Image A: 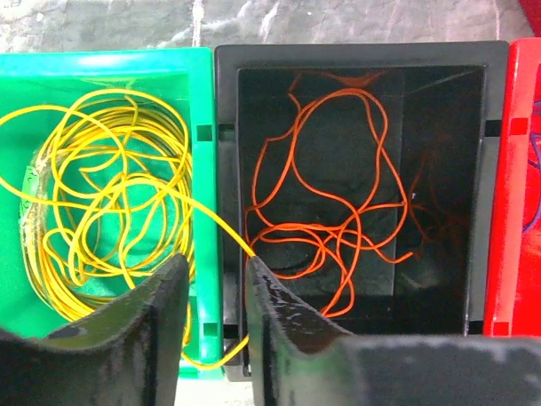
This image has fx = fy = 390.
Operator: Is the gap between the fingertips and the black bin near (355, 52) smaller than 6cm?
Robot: No
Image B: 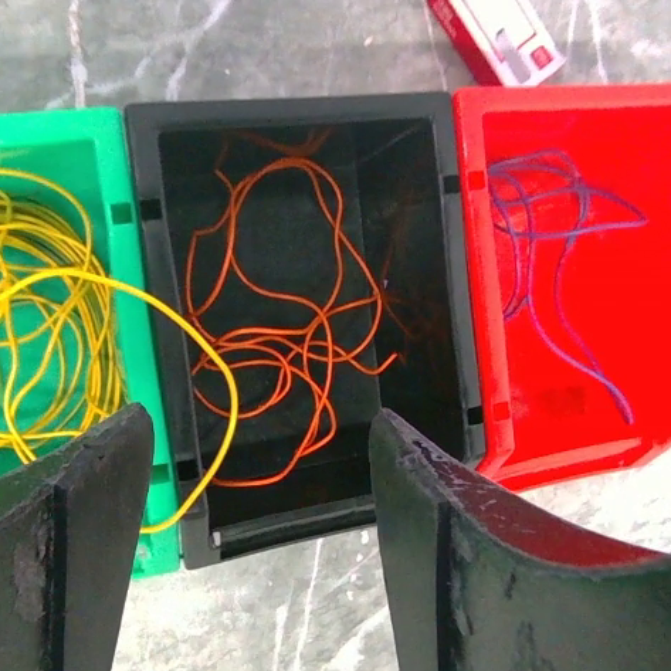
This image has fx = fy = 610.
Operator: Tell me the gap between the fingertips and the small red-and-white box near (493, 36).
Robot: 25.1cm
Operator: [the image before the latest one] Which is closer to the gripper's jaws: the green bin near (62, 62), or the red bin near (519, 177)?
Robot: The green bin
